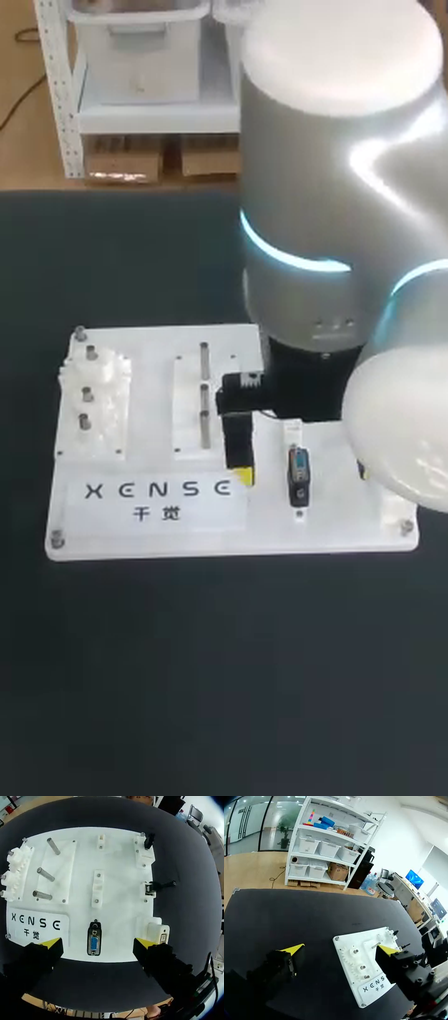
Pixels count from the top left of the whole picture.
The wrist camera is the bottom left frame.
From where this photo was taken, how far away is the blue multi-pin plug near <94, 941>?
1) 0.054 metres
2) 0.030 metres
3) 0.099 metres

3

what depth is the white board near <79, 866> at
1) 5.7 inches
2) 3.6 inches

1

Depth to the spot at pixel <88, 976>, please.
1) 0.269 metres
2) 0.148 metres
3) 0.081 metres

2

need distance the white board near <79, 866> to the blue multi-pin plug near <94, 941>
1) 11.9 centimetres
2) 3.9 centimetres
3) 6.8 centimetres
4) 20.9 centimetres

1

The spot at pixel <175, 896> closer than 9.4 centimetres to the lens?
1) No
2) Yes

1

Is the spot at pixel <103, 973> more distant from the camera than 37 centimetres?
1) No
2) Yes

1

